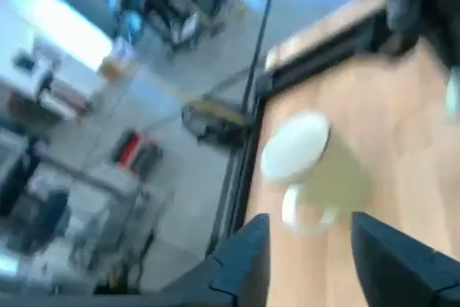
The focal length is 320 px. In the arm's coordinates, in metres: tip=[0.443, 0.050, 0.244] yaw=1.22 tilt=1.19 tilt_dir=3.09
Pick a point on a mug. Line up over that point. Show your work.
Mug: pixel (310, 161)
Where the gripper would land: below the picture
Gap right in the picture ≈ -0.067 m
Gap up in the picture ≈ 0.159 m
Picture right, in the arm's axes = (cos(yaw), sin(yaw)) = (cos(1.22), sin(1.22)) = (0.344, 0.939)
Picture up, in the arm's axes = (-sin(yaw), cos(yaw)) = (-0.939, 0.344)
Move = gap right × picture right + gap up × picture up = -0.067 × (0.344, 0.939) + 0.159 × (-0.939, 0.344) = (-0.172, -0.008) m
Target = tip + move = (0.443, 0.050) + (-0.172, -0.008) = (0.271, 0.042) m
Distance to move = √((-0.172)² + (-0.008)²) = 0.172 m
Already lined up (within 0.02 m)? 0.172 ≥ 0.02, so no
